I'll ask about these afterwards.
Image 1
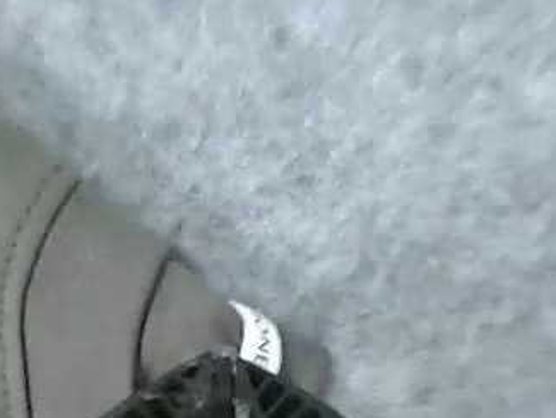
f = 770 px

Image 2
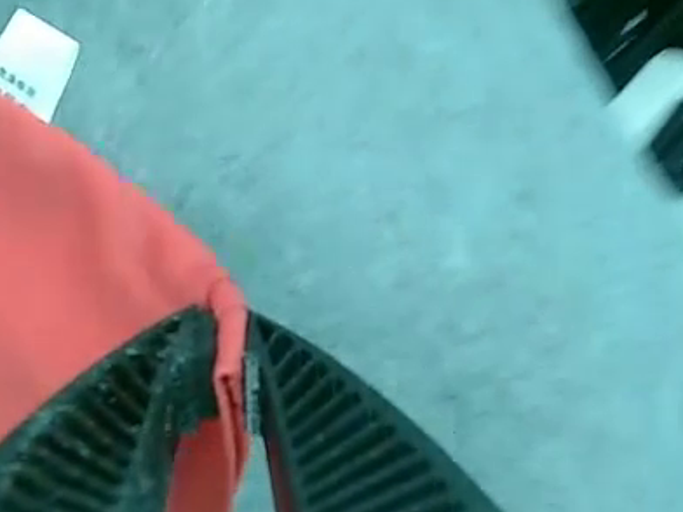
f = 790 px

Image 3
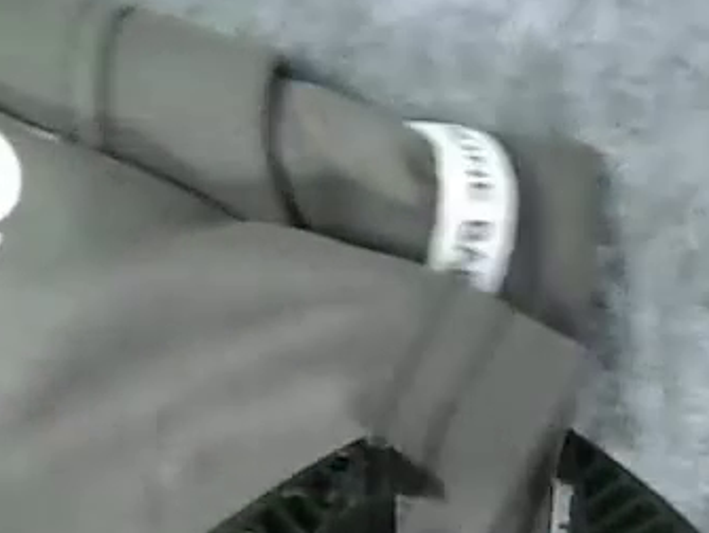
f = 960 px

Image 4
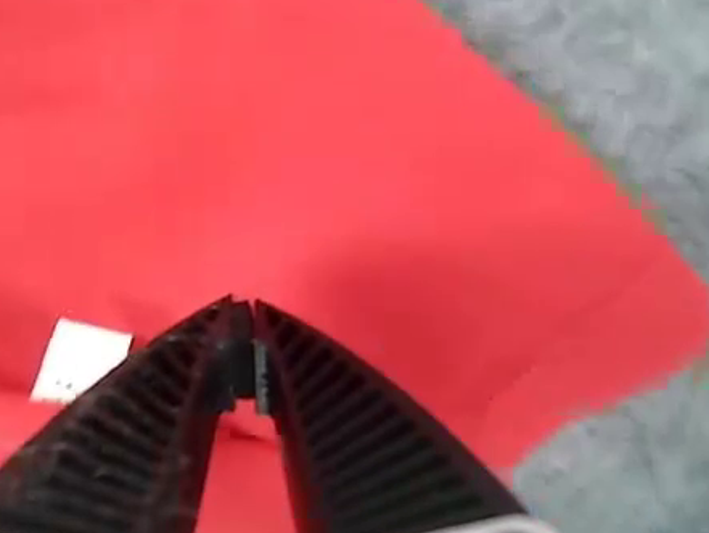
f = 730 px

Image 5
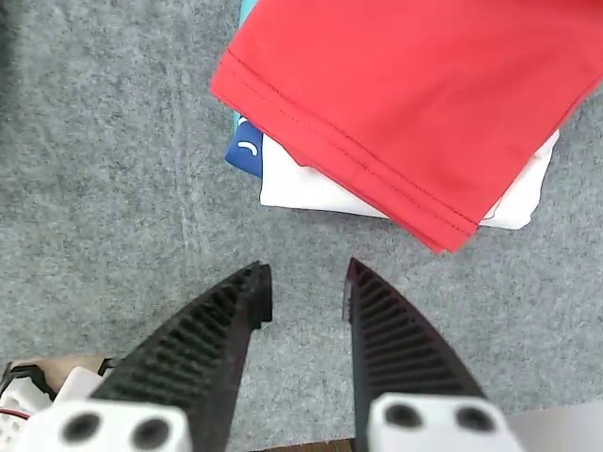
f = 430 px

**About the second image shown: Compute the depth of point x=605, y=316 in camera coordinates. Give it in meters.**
Maybe 0.366 m.

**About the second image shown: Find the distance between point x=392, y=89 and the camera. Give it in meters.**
Somewhere near 0.315 m.

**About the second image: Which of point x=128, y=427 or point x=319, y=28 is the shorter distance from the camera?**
The nearer one is point x=128, y=427.

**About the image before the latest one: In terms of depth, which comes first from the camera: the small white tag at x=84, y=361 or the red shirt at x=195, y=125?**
The closer one is the red shirt.

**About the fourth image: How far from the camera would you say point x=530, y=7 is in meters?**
Close to 0.133 m.

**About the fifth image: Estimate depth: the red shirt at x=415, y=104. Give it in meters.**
It's 0.199 m away.

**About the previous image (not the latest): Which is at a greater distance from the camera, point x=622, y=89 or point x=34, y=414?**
point x=34, y=414

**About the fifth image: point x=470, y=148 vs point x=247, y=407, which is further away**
Looks like point x=247, y=407.

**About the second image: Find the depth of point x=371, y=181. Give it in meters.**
Around 0.311 m.

